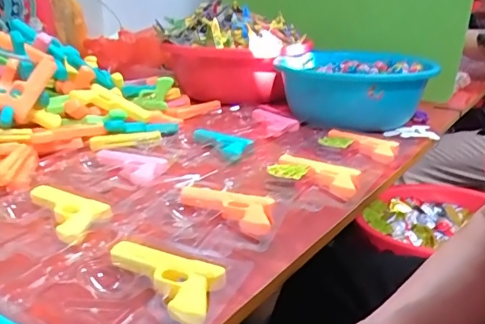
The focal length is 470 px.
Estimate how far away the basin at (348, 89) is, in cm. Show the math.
Edges: (274, 66), (440, 72)
Physical size ≈ 29.5 cm
Apparent size = √((440 − 274)² + (72 − 66)²) = 166 px
Distance = focal length × physical size / apparent size = 470 × 29.5 / 166 = 83.5 cm
